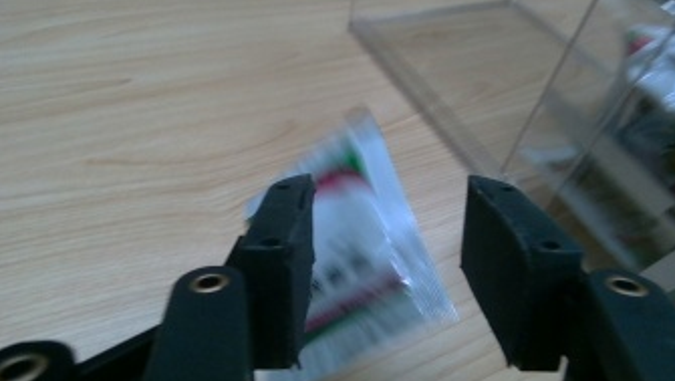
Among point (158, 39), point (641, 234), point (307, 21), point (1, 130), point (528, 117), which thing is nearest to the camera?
point (641, 234)

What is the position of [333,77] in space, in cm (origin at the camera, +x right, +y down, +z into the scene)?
(-0.2, -6.7, 25.8)

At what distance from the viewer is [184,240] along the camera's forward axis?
0.578 feet

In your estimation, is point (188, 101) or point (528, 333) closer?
point (528, 333)

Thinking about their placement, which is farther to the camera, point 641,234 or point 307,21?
point 307,21

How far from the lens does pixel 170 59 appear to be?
0.827 ft

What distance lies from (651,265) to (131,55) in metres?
0.270

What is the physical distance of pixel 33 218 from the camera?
17.5 centimetres

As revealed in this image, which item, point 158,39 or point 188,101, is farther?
point 158,39

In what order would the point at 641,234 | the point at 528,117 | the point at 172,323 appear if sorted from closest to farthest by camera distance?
the point at 172,323 → the point at 641,234 → the point at 528,117

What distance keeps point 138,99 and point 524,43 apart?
0.611ft

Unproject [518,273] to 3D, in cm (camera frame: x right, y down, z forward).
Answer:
(3.2, 1.5, 7.6)

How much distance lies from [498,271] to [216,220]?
0.129 m

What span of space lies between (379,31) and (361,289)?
183 mm

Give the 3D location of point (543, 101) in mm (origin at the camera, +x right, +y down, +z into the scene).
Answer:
(79, -34, 166)

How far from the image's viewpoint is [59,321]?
0.494 feet

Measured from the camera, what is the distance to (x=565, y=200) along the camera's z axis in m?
0.177

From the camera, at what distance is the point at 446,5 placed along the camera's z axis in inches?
7.91

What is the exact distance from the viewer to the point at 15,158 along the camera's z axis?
0.193 m

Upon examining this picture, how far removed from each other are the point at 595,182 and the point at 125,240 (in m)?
0.183

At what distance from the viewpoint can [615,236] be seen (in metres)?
0.163

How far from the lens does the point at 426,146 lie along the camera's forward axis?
0.753 ft

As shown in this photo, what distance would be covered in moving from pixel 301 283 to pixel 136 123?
0.169m
